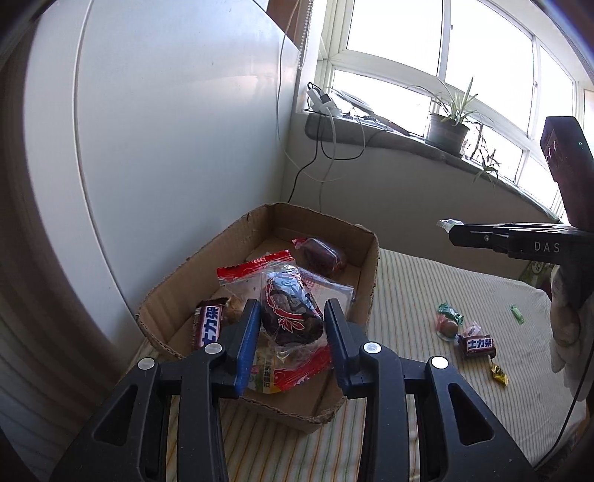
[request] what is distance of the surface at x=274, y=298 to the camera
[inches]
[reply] Roughly 4.5 in.
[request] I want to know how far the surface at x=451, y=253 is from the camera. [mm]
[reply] Looks like 691 mm.
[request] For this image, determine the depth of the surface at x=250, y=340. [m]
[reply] It's roughly 0.087 m from the lens.
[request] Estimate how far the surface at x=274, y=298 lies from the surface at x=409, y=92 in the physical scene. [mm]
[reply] Somewhere around 1505 mm.
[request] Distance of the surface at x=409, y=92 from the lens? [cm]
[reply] Estimated at 102.3 cm.
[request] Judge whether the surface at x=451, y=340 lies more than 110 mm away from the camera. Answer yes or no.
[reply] Yes.
